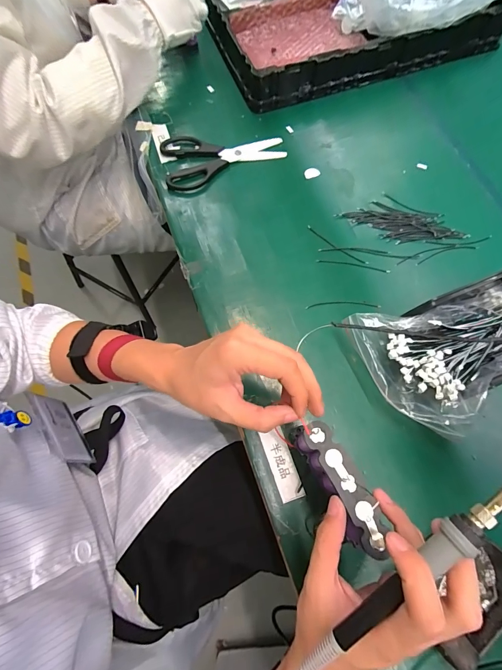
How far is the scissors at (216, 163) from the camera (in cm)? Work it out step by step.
Edges: (161, 154), (287, 154)
Physical size across the line of sight ≈ 19.6 cm
Apparent size = 287 − 161 = 126 px
Focal length ≈ 330 px
Distance = focal length × physical size ÷ apparent size = 330 × 19.6 ÷ 126 = 51.3 cm
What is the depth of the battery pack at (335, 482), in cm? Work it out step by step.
Edges: (308, 424), (383, 560)
Physical size across the line of sight ≈ 14.0 cm
Apparent size = √((383 − 308)² + (560 − 424)²) = 155 px
Distance = focal length × physical size ÷ apparent size = 330 × 14.0 ÷ 155 = 29.8 cm
